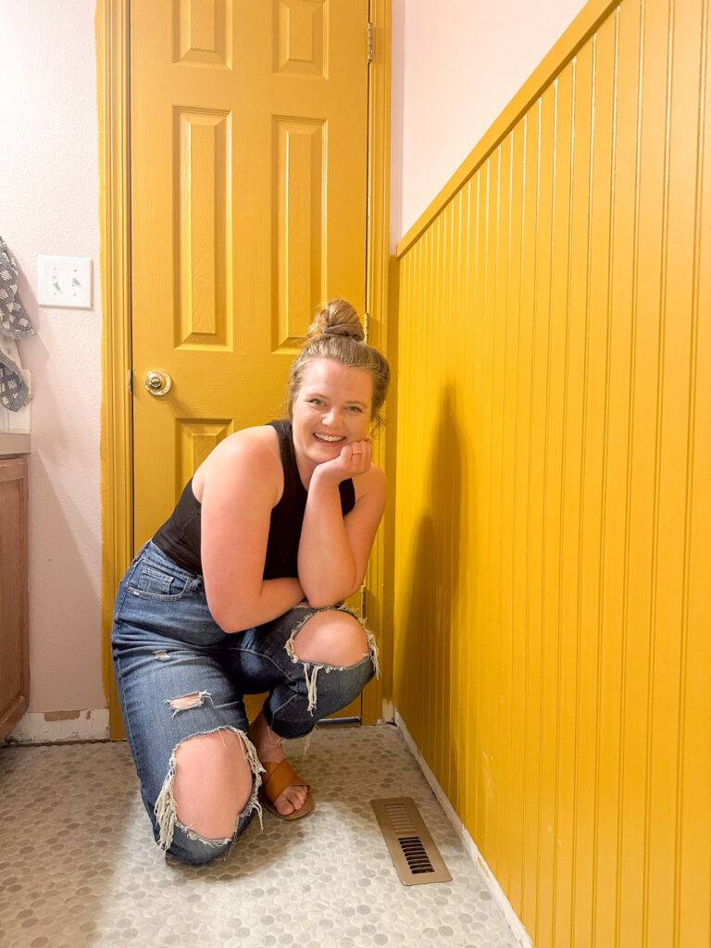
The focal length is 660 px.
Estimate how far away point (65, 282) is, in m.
1.752
